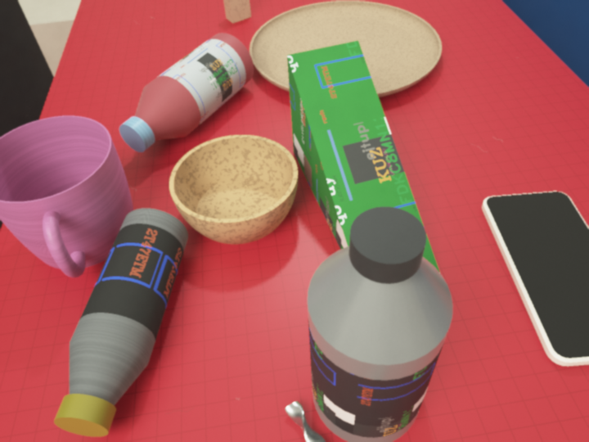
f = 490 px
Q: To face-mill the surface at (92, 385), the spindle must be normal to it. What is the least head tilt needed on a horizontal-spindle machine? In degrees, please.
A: around 62°
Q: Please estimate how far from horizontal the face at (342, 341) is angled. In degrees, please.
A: around 55°
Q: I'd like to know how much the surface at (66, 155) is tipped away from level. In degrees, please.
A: around 86°
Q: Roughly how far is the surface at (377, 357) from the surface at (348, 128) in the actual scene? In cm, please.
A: around 21.7 cm
